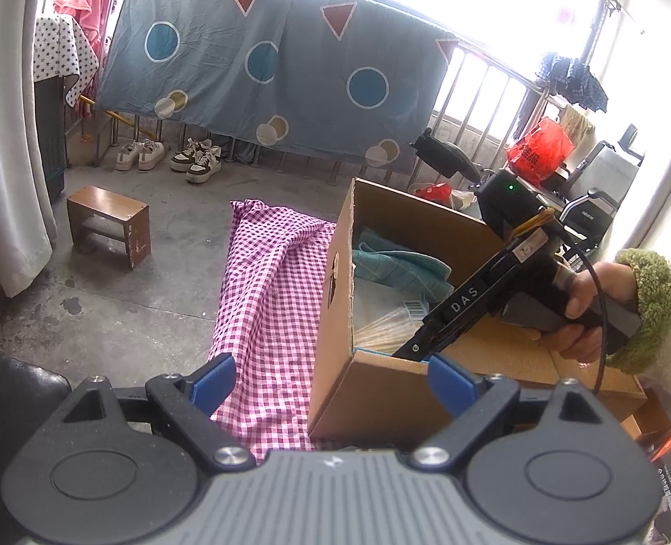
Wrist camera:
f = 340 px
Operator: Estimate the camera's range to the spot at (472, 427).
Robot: 6.4 cm
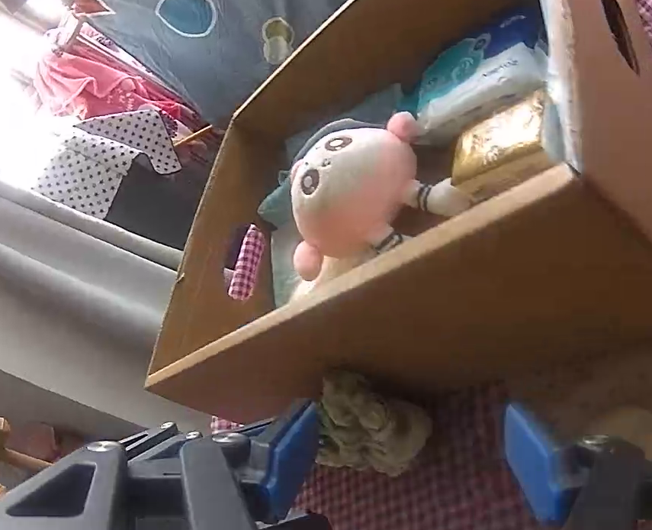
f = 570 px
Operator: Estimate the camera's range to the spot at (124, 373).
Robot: 147.1 cm
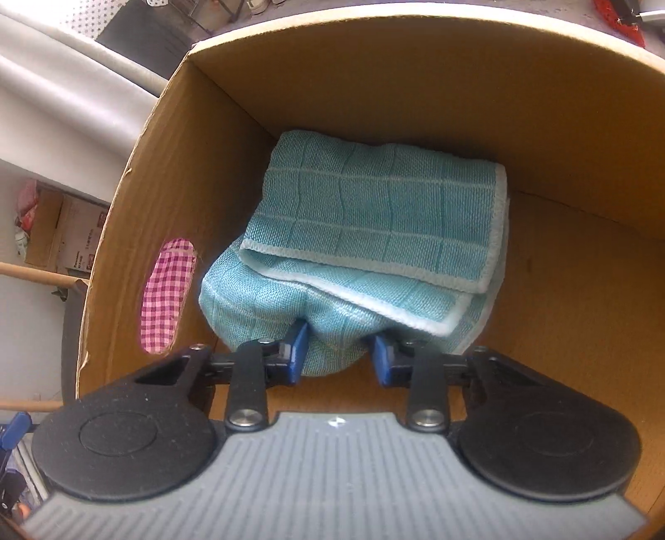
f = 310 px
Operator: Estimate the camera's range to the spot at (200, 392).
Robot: 7.8 cm
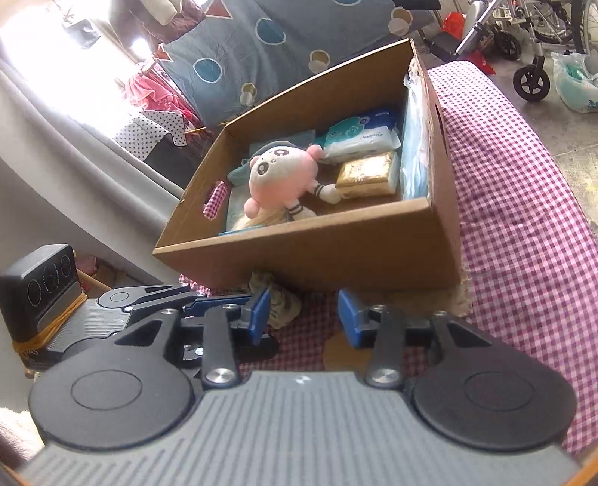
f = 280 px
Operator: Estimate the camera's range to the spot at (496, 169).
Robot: 27.8 cm
